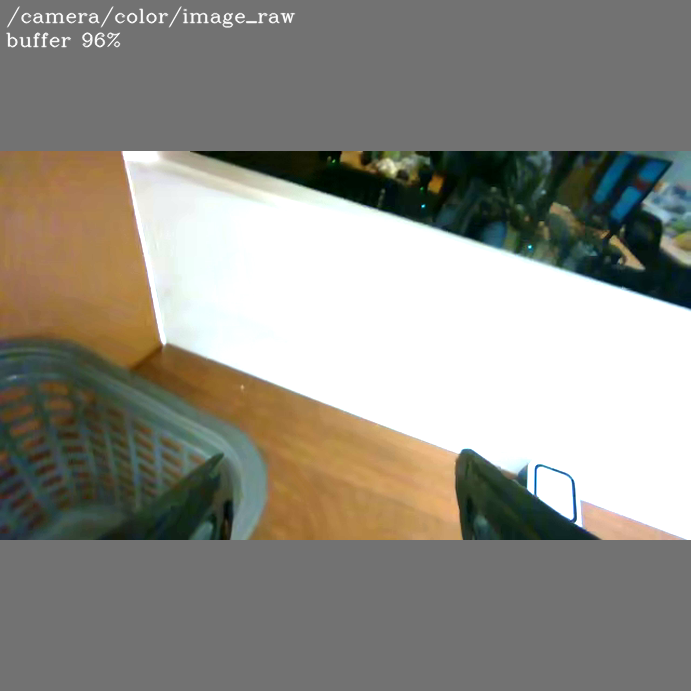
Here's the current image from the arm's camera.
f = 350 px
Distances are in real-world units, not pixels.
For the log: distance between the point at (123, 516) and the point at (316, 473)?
About 28.5 cm
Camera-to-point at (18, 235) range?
About 44.3 cm
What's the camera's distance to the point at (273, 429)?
About 66.0 cm
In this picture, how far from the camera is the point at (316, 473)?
About 60.8 cm
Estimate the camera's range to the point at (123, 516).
About 45.0 cm
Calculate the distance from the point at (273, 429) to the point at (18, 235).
About 46.3 cm
